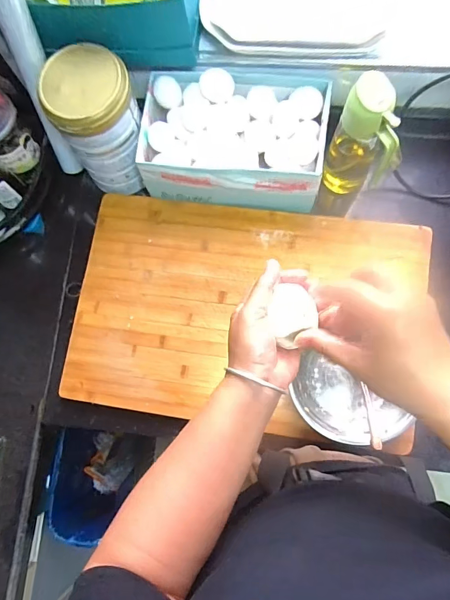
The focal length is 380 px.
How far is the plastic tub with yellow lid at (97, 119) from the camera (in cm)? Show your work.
Edges: (71, 44), (115, 193)
True size ≈ 24.0 cm
Size in the image = √((115 - 71)² + (193 - 44)²) = 155 px
Depth = focal length · true size / size in the image = 380 · 24.0 / 155 = 58.8 cm
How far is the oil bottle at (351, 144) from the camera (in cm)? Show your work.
Edges: (384, 73), (337, 217)
True size ≈ 23.0 cm
Size in the image = √((384 - 337)² + (217 - 73)²) = 151 px
Depth = focal length · true size / size in the image = 380 · 23.0 / 151 = 57.9 cm
